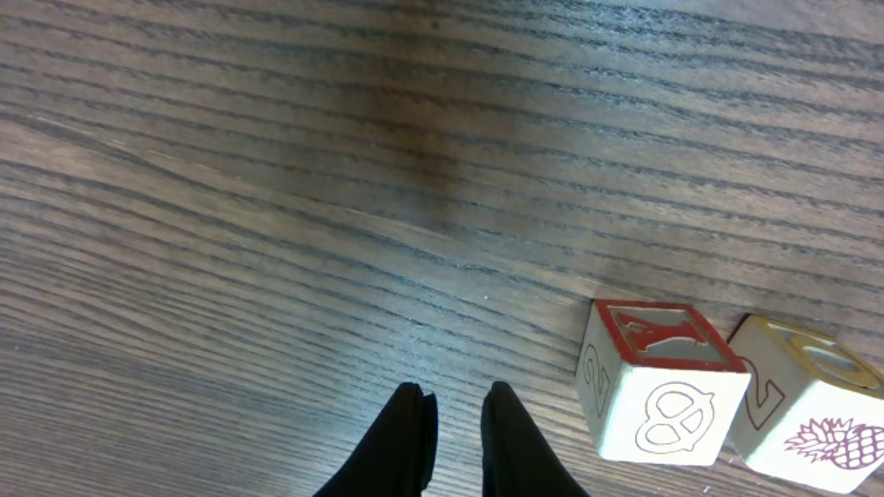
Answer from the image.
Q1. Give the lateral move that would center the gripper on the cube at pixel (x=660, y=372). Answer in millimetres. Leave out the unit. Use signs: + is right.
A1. 51

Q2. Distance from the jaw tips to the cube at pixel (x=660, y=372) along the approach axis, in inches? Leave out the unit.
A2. 0.4

